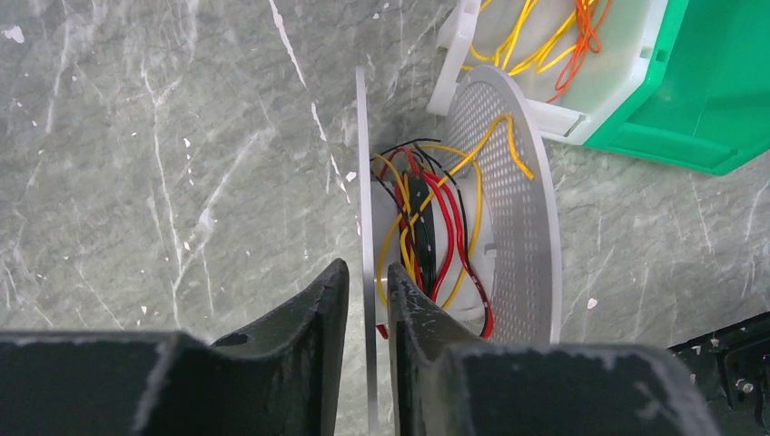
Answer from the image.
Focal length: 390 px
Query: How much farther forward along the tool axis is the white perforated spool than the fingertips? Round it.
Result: 7 centimeters
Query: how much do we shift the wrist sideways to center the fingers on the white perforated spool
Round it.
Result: 5 centimeters right
